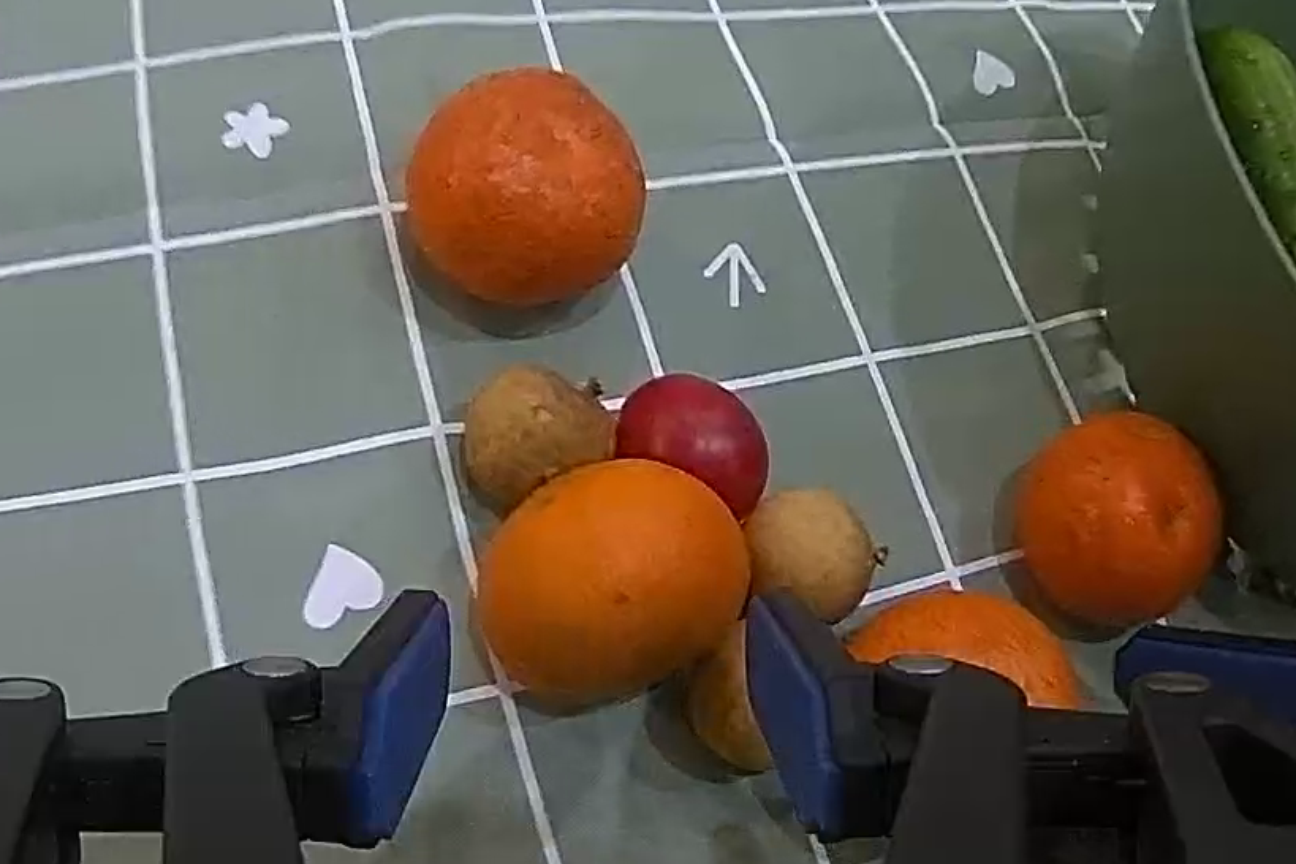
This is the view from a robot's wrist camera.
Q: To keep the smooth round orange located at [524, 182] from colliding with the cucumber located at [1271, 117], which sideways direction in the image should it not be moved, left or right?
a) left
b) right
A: b) right
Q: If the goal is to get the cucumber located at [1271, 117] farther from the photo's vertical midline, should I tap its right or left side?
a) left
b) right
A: a) left
